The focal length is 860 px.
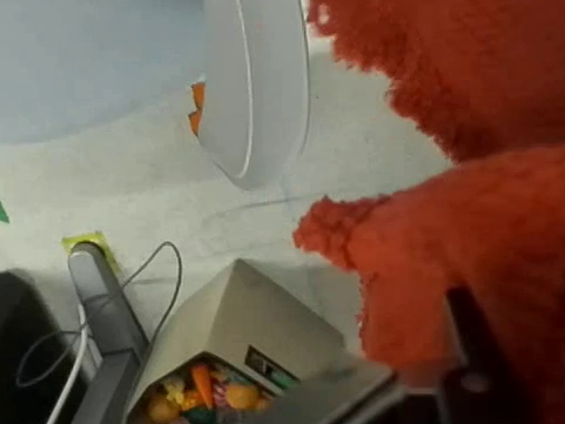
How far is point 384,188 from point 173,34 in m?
0.632

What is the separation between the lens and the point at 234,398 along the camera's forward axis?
4.854 feet

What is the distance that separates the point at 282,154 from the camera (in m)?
0.538

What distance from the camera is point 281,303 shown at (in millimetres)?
1590

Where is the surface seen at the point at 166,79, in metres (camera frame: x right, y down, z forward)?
(-0.124, -0.144, 0.968)

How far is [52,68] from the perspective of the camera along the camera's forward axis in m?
0.983

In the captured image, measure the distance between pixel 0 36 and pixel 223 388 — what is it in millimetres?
727

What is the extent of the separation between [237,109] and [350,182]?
92.5cm

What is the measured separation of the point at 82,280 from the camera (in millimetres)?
1656

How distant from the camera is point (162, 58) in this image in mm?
957

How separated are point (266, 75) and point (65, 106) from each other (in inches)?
21.26

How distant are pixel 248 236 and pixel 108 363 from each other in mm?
362

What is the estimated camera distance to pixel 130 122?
1.502m

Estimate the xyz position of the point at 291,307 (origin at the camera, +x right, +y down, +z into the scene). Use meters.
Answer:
(0.019, 0.177, 1.598)

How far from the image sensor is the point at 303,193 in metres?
1.516

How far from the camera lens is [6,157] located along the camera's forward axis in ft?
5.175

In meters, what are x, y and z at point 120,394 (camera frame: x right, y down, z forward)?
(-0.279, 0.319, 1.525)
